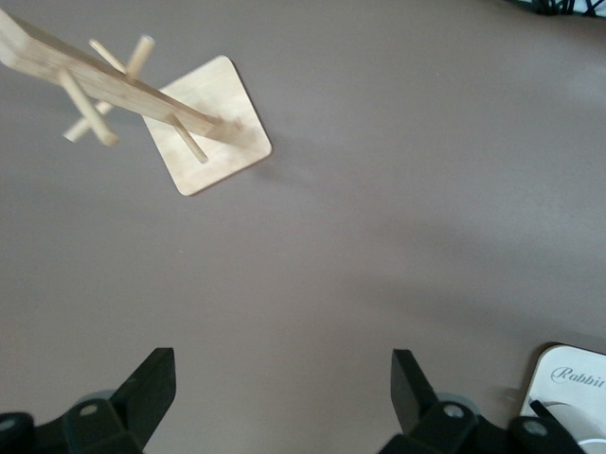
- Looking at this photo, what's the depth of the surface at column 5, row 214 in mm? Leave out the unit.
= 615
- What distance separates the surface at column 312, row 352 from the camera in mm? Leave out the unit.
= 584
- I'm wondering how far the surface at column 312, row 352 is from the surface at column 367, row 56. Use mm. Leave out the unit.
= 457
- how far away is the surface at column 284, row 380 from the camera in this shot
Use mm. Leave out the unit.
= 594
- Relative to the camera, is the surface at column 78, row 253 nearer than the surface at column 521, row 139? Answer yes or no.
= no
